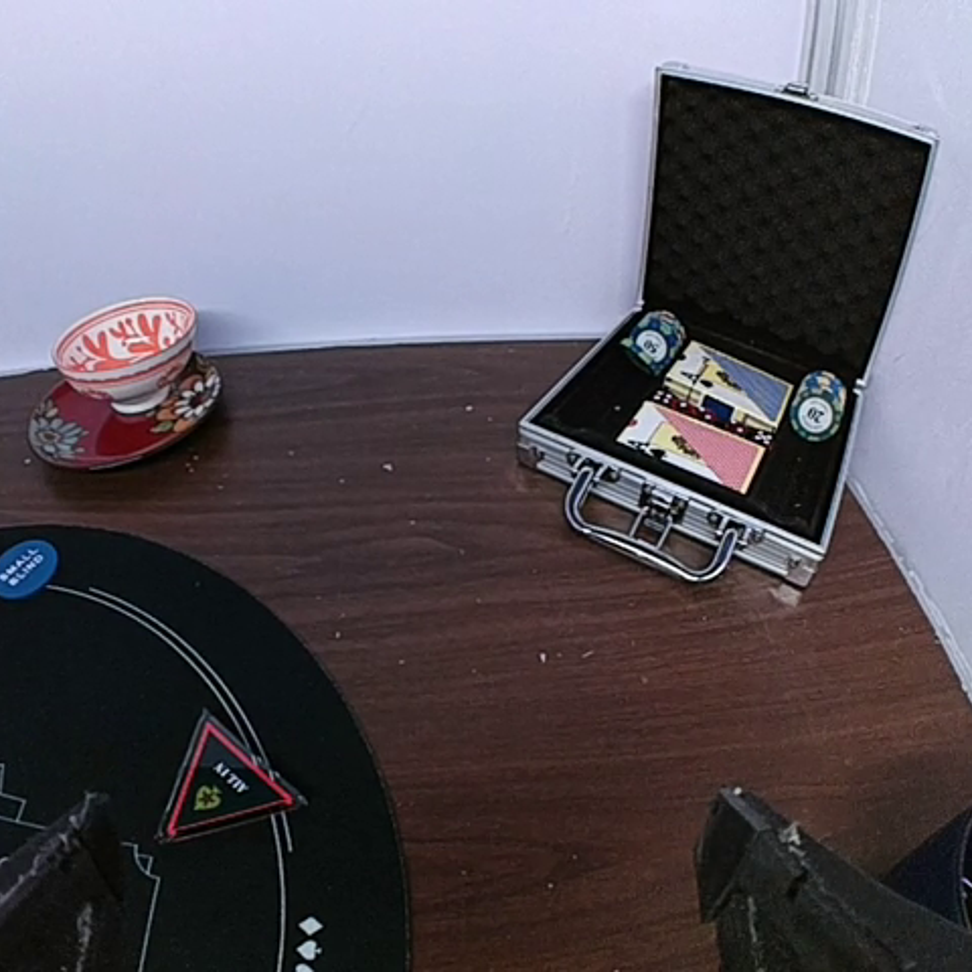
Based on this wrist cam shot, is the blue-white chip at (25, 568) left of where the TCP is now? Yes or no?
Yes.
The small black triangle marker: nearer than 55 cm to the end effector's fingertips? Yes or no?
Yes.
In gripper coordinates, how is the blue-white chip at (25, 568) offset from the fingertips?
Left: 24.2 cm, down: 11.7 cm, forward: 26.7 cm.
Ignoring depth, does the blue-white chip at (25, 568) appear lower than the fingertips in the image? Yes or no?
No.
